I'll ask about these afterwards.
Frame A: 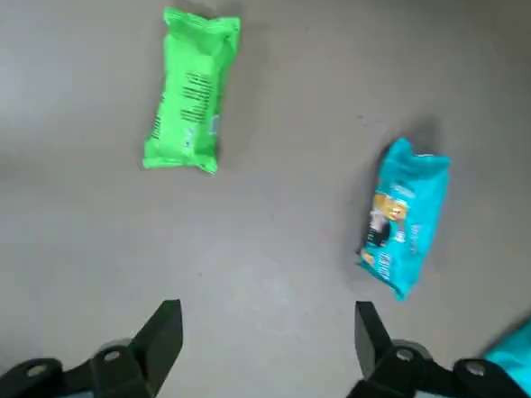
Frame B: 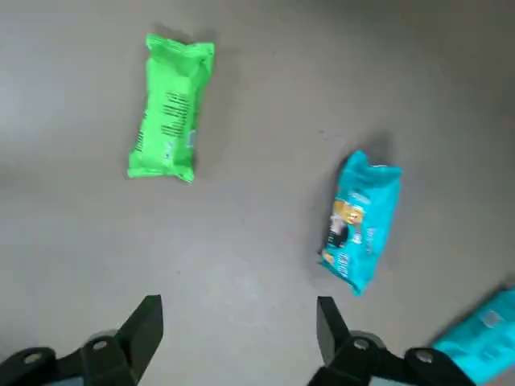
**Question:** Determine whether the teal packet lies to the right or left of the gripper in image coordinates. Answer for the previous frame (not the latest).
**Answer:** right

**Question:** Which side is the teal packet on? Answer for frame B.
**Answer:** right

